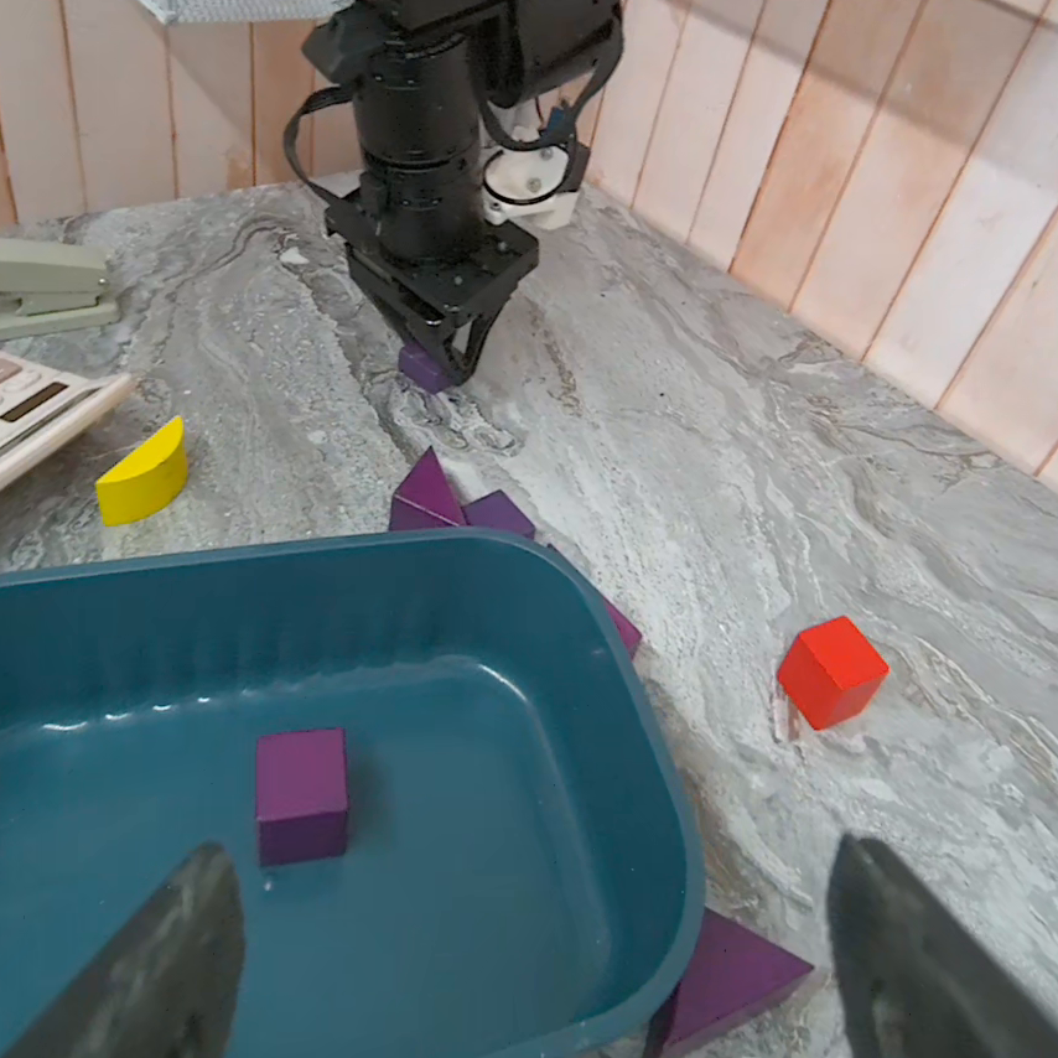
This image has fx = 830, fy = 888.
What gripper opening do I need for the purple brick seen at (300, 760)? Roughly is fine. 3cm
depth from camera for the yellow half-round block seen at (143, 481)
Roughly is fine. 38cm
